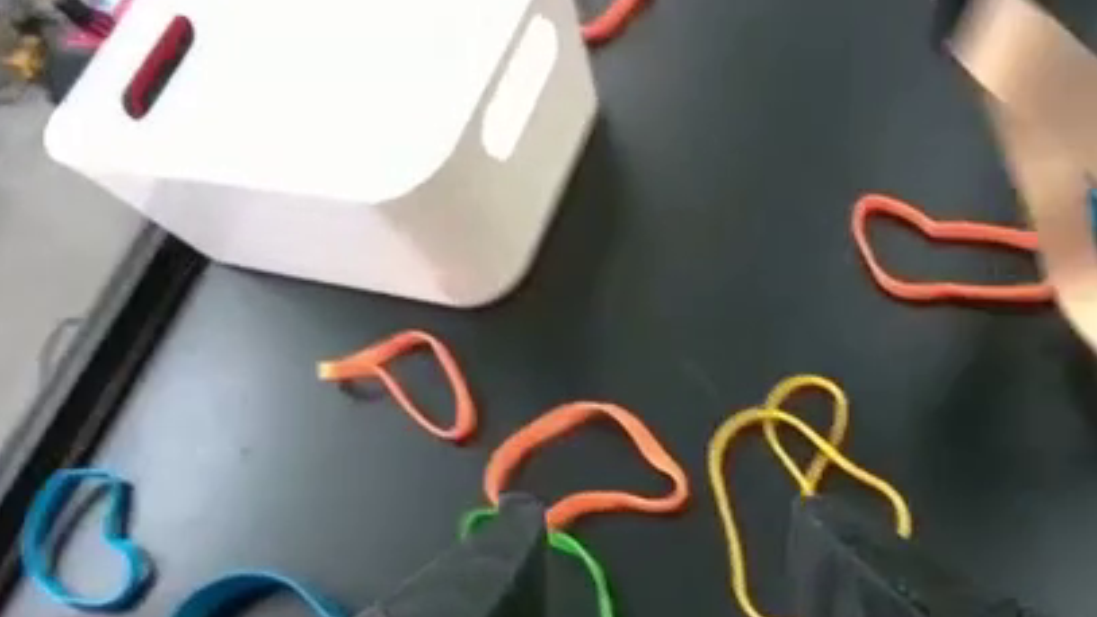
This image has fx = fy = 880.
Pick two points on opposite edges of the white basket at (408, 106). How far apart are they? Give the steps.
Physical size ≈ 22.4 cm
Edges: (48, 126), (595, 102)
Size in pixels = √((595 - 48)² + (126 - 102)²) = 548 px
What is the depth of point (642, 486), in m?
0.293
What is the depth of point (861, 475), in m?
0.270
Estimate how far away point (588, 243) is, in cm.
34.8
